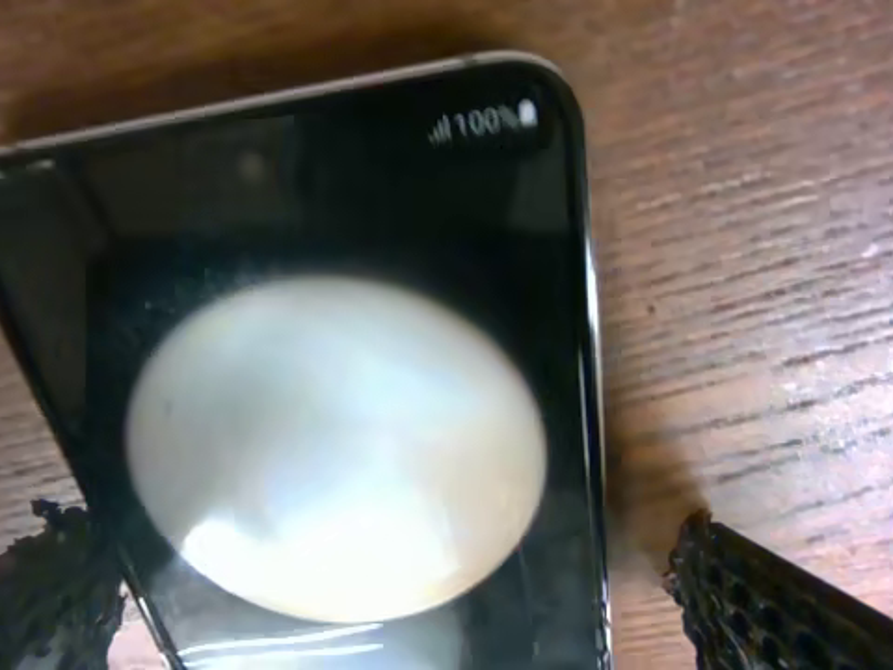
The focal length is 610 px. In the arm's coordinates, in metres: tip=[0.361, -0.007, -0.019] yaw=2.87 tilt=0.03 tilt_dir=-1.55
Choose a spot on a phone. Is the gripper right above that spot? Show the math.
Phone: at (395, 177)
Going straight down, the gripper lands at: (407, 549)
Gap right in the picture: about -0.002 m
Gap up in the picture: about 0.058 m
Picture right, in the arm's axes = (cos(yaw), sin(yaw)) = (cos(2.87), sin(2.87)) = (-0.963, 0.268)
Picture up, in the arm's axes = (-sin(yaw), cos(yaw)) = (-0.268, -0.963)
Move = gap right * picture right + gap up * picture up = -0.002 * (-0.963, 0.268) + 0.058 * (-0.268, -0.963) = (-0.014, -0.056) m
Goal = tip + move = (0.361, -0.007) + (-0.014, -0.056) = (0.347, -0.063) m
Distance to move = sqrt((-0.014)^2 + (-0.056)^2) = 0.058 m
Lined up (within 0.02 m)? 0.058 >= 0.02, so no
